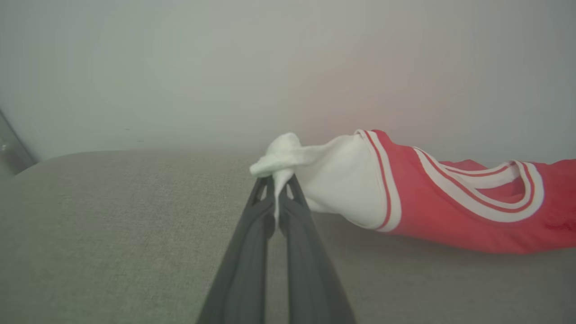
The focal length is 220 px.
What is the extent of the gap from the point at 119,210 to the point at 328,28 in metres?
0.401

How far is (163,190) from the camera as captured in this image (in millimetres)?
278

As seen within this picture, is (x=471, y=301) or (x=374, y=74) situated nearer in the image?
(x=471, y=301)

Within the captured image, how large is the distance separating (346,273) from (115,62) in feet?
1.728

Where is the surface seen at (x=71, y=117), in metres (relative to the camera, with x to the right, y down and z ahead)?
(-0.488, -0.082, 0.481)

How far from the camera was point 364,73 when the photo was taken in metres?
0.409

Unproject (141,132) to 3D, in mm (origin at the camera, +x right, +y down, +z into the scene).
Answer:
(-328, -49, 494)

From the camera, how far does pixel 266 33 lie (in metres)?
0.380

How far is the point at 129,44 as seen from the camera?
398 mm

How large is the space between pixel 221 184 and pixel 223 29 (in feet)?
0.886

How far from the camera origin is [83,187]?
27.2cm

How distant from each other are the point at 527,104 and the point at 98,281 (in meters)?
0.733

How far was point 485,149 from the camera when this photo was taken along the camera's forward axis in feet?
1.600

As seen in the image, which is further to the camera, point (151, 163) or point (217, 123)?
point (217, 123)

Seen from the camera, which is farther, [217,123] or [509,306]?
[217,123]

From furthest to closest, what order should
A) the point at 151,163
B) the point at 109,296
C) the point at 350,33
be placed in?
the point at 350,33 > the point at 151,163 > the point at 109,296

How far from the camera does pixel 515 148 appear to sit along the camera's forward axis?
48.4 cm

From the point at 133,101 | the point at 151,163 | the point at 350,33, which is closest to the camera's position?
the point at 151,163

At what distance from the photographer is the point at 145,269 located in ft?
0.623

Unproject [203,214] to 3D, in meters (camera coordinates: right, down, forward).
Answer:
(-0.095, 0.069, 0.249)

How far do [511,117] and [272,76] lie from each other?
507 mm

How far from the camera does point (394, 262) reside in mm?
216

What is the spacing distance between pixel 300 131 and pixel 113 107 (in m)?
0.406
